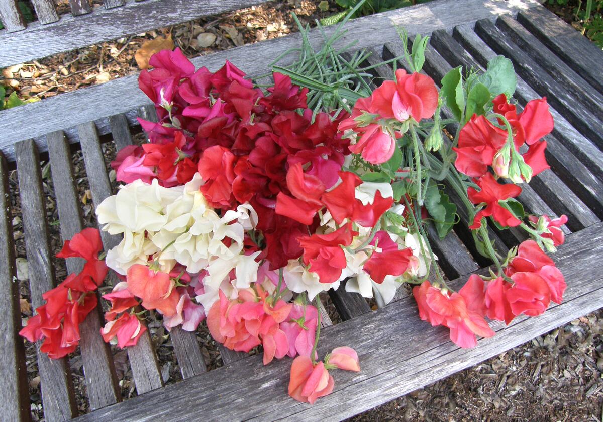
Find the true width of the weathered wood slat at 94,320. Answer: Approximately 2.8cm
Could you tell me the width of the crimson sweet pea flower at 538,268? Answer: Approximately 4.6cm
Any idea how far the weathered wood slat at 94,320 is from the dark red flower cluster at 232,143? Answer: Approximately 19.2cm
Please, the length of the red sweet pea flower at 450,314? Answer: Approximately 7.0cm
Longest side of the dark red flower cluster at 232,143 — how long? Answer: Approximately 16.1cm
